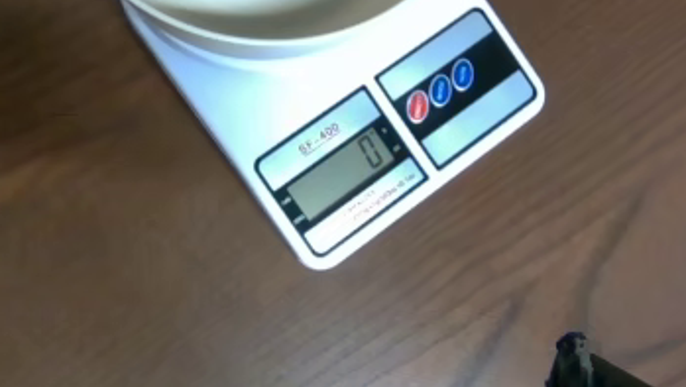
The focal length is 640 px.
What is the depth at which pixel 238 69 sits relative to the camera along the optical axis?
11.75 inches

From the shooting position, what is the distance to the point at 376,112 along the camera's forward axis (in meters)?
0.312

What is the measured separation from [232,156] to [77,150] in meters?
0.079

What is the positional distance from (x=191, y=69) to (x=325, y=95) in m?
0.065

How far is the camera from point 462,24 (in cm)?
32.6

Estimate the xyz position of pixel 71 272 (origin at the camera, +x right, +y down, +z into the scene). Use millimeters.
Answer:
(-129, 38, 292)

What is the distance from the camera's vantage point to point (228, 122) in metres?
0.295

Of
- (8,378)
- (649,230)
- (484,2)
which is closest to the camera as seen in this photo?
(8,378)

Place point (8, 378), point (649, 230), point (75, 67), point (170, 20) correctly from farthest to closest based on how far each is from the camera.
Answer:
point (649, 230) → point (75, 67) → point (8, 378) → point (170, 20)

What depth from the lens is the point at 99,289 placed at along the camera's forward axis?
293mm

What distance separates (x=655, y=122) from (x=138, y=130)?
0.271m

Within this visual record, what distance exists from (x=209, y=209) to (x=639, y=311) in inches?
8.70

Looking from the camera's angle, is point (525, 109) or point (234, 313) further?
point (525, 109)

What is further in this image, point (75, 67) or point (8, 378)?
point (75, 67)

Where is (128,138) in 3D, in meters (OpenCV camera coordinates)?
(-0.107, -0.027, 0.306)

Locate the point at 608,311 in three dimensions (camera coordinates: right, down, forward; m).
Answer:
(0.130, 0.058, 0.341)

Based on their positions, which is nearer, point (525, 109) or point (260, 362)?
point (260, 362)

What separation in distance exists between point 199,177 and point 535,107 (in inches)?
6.79

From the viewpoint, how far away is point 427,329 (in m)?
0.322

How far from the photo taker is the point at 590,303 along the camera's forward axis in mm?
340

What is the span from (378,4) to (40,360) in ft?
0.718

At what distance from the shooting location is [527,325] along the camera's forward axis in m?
0.332

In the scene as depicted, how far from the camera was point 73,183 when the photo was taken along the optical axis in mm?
297
